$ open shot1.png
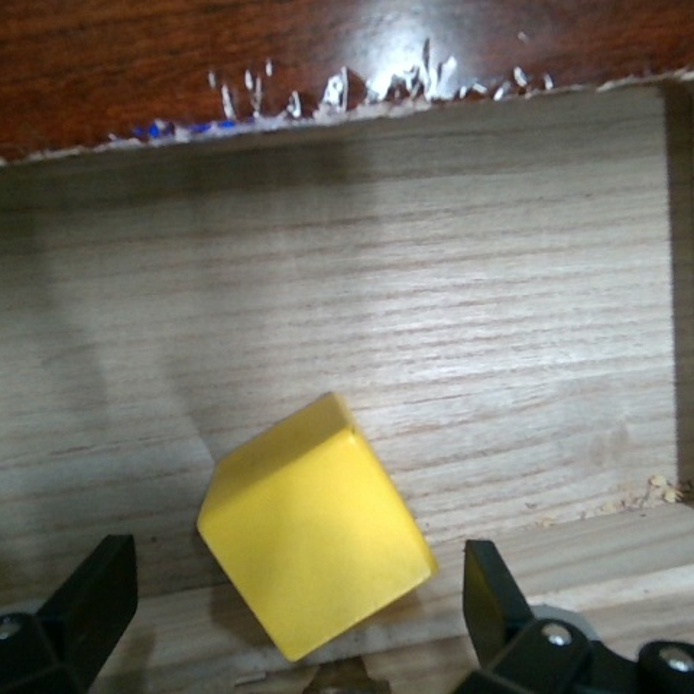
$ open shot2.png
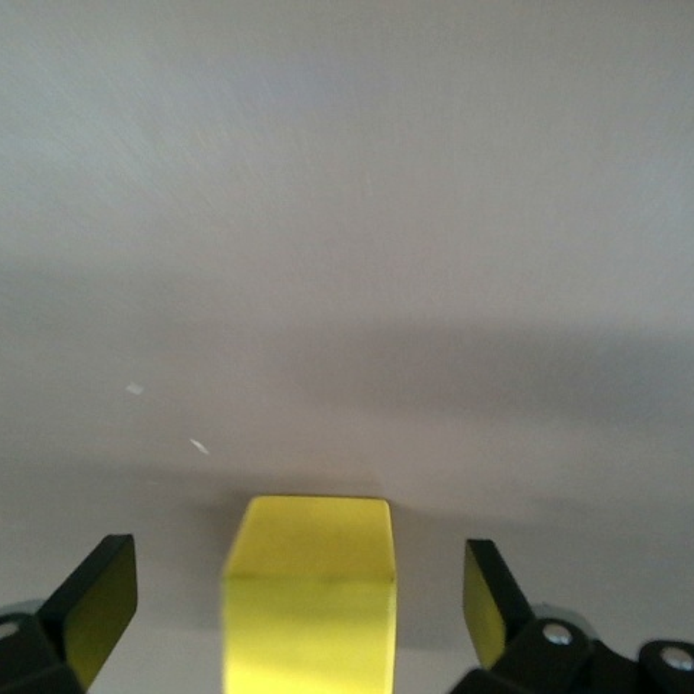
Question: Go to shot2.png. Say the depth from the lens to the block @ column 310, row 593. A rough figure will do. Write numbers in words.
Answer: Fifteen centimetres

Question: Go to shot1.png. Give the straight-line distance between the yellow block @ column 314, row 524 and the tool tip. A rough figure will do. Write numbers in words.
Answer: Two centimetres

